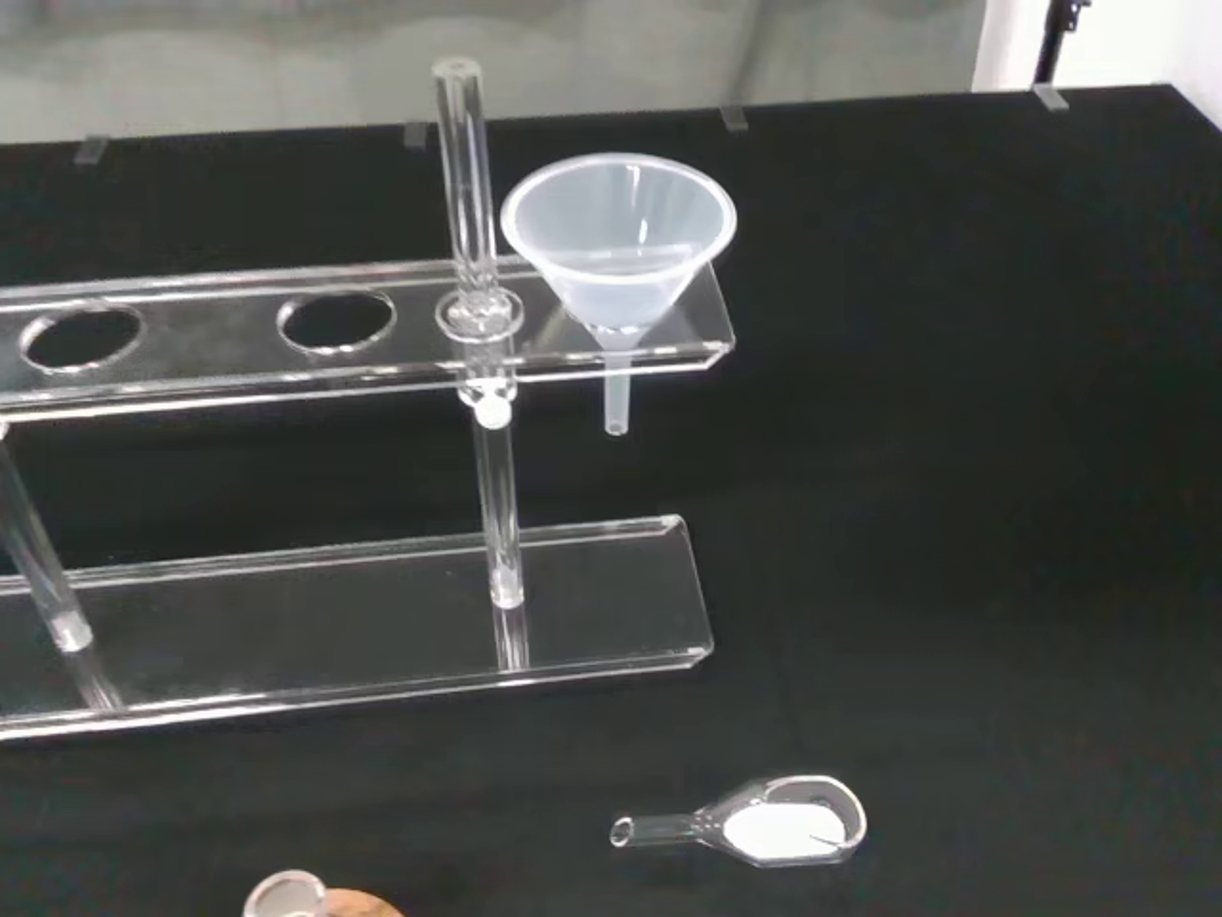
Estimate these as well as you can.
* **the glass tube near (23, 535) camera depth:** 21 inches
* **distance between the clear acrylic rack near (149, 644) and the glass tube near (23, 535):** 3 inches
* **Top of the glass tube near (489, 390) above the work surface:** 11 inches
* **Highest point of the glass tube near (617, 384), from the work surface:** 7 inches
